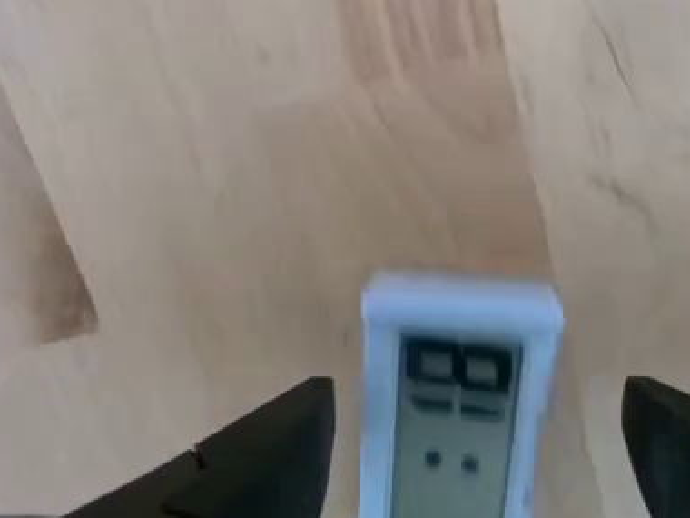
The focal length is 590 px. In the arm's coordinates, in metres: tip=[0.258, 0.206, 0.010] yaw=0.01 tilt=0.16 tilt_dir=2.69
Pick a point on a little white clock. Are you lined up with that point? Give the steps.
Little white clock: at (463, 333)
Going straight down, the gripper lands at: (478, 397)
Error right in the picture ≈ -0.002 m
Error up in the picture ≈ 0.016 m
Picture right, in the arm's axes = (cos(yaw), sin(yaw)) = (cos(0.01), sin(0.01)) = (1.000, 0.010)
Picture up, in the arm's axes = (-sin(yaw), cos(yaw)) = (-0.010, 1.000)
Move = error right * picture right + error up * picture up = -0.002 * (1.000, 0.010) + 0.016 * (-0.010, 1.000) = (-0.002, 0.016) m
Target = tip + move = (0.258, 0.206) + (-0.002, 0.016) = (0.256, 0.222) m
Distance to move = sqrt((-0.002)^2 + 0.016^2) = 0.016 m
Lined up (within 0.02 m)? 0.016 < 0.02, so yes
